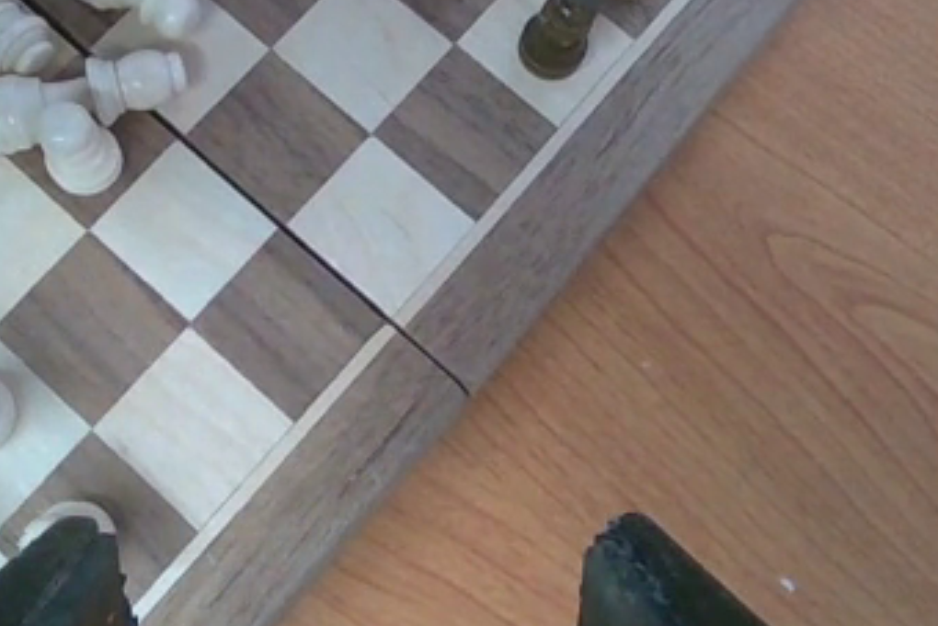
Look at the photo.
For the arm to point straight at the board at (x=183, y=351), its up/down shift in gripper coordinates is 0.058 m down.
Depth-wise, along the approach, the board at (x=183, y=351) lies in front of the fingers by 0.120 m.
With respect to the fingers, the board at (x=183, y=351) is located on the left.
